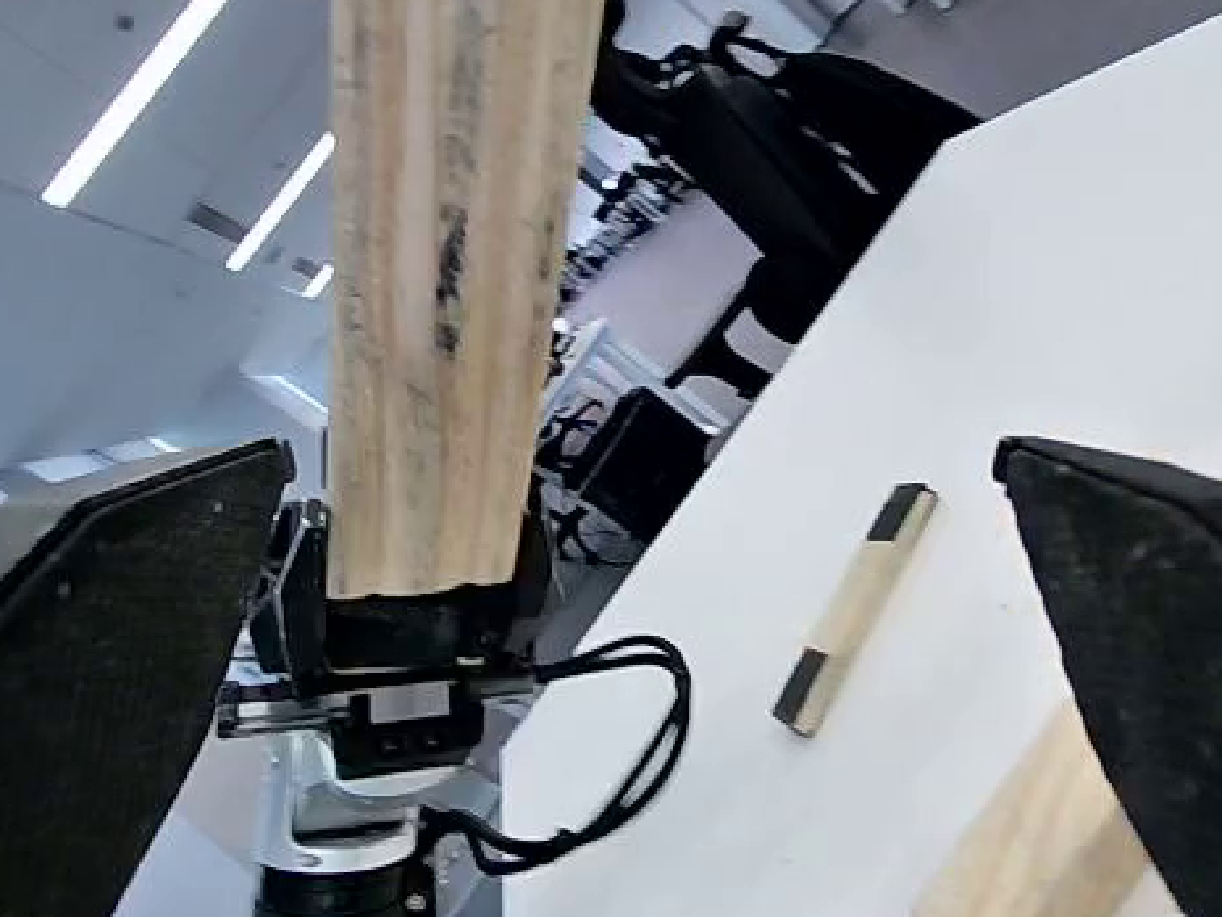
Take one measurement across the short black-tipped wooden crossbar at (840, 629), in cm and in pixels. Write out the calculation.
True span ≈ 13.9 cm
Opposite edges: (788, 729), (919, 483)
Apparent span = √((919 - 788)² + (729 - 483)²) = 279 px
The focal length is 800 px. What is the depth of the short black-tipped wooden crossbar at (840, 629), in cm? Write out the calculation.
Depth = focal length × true span / apparent span = 800 × 13.9 / 279 = 39.9 cm
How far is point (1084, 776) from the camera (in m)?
0.224
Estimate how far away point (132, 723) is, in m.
0.069
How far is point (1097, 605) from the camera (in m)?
0.077
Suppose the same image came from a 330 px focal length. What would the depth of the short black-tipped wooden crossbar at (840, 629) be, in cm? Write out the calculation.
Depth = focal length × true span / apparent span = 330 × 13.9 / 279 = 16.4 cm
